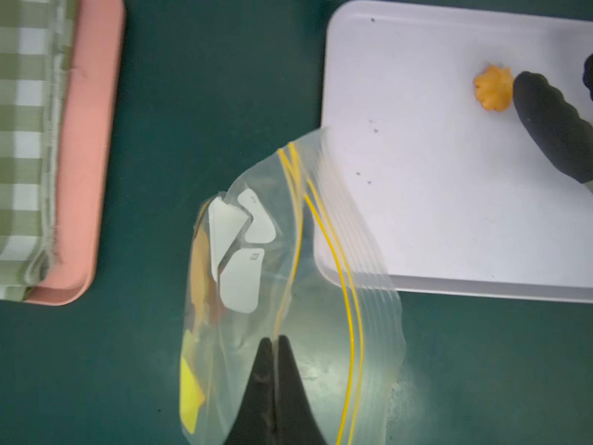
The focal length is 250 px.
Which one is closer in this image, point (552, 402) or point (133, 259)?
point (133, 259)

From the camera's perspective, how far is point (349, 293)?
0.262 m

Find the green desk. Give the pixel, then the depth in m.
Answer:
[189, 76], 0.241 m

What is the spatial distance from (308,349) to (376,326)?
7.3cm

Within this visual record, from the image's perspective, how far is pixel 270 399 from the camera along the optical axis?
0.225ft

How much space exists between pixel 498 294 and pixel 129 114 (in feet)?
1.376

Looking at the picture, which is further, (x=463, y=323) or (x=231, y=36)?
(x=463, y=323)

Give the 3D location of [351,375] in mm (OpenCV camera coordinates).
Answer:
(55, 147, 269)

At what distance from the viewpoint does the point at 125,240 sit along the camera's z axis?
0.783 feet

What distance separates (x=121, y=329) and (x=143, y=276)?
5.5 centimetres

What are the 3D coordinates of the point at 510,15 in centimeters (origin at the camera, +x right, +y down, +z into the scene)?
(22.0, -20.1, 27.5)

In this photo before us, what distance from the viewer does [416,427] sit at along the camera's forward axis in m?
0.283

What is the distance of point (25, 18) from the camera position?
0.690 feet

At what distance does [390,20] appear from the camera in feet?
0.860

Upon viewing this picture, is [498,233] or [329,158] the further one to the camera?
[498,233]

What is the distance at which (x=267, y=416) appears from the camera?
2.48 inches

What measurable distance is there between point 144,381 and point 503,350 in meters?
0.377

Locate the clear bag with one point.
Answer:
(324,307)

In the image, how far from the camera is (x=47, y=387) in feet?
0.766
